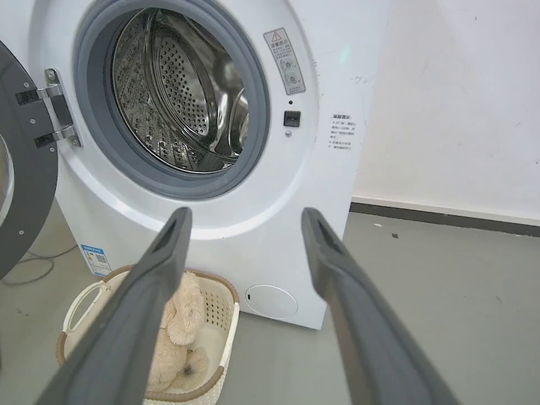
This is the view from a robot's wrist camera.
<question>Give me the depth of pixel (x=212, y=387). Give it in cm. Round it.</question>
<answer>40 centimeters</answer>
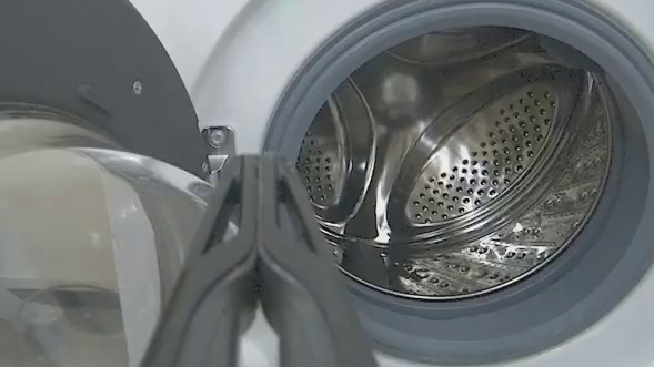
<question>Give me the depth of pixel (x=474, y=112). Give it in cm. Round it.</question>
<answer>79 centimeters</answer>
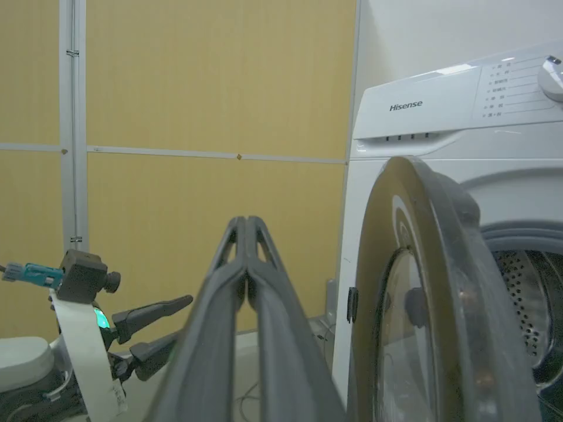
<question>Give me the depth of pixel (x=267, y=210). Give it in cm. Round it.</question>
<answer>112 centimeters</answer>
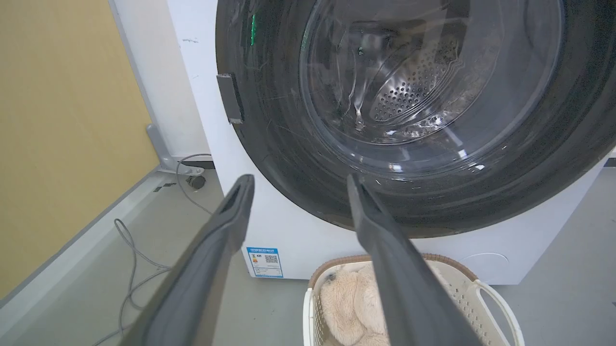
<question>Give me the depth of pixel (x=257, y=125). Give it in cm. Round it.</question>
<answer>32 centimeters</answer>
